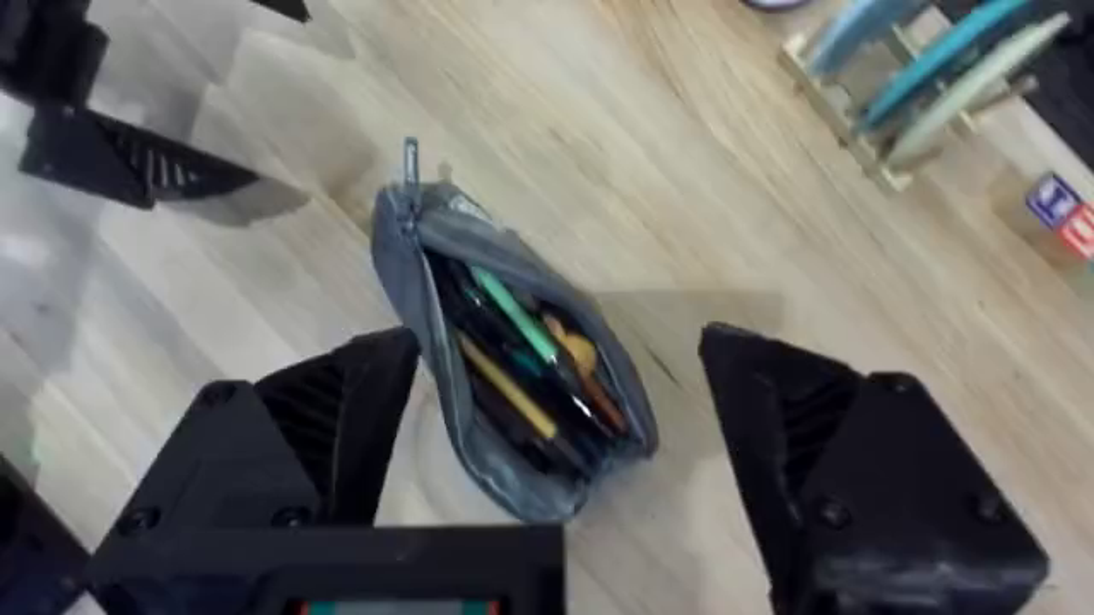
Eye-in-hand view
> Can the hand, opened 0.16 m, get around the grey pouch at x=428, y=219?
yes
> How long do you think the grey pouch at x=428, y=219 is? Tell me briefly.
Approximately 0.225 m.
> Along the viewing direction, how far away is the grey pouch at x=428, y=219? Tell me briefly.
The grey pouch at x=428, y=219 sits about 0.349 m away.
